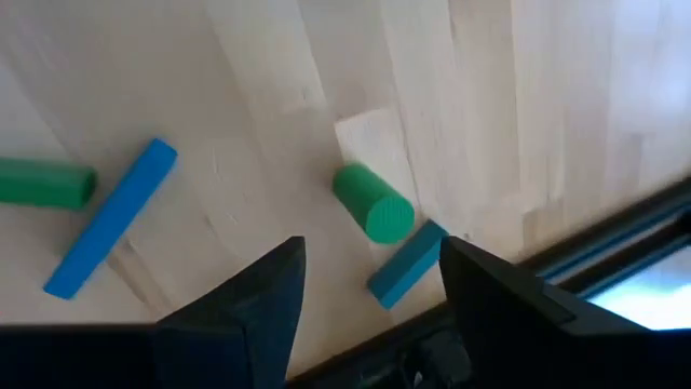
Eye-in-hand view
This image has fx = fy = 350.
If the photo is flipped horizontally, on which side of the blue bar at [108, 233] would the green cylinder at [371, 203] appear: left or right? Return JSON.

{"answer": "left"}

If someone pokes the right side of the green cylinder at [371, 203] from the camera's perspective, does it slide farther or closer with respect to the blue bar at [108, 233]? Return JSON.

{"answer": "closer"}

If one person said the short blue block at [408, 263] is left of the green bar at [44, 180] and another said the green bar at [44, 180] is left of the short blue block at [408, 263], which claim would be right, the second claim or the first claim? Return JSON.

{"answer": "the second claim"}

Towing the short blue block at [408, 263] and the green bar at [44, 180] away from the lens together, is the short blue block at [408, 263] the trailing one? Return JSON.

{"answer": "no"}

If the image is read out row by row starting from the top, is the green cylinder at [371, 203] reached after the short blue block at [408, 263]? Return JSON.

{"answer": "no"}

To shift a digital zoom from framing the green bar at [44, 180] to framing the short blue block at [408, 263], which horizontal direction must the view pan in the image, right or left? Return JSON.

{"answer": "right"}

